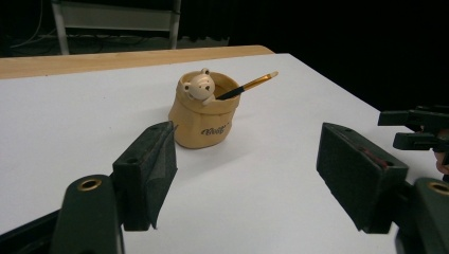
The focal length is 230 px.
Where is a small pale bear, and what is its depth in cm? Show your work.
Location: (200, 87)
Endpoints: (194, 77), (210, 100)
Span in pixels = √((210 − 194)² + (100 − 77)²) = 28 px
True span ≈ 3.1 cm
Distance = focal length × true span / span in pixels = 230 × 3.1 / 28 = 25.5 cm
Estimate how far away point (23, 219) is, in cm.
19.0
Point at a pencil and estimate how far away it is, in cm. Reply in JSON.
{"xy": [257, 82], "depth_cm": 27.2}
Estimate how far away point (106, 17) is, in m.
1.494
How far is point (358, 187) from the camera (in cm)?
7.7
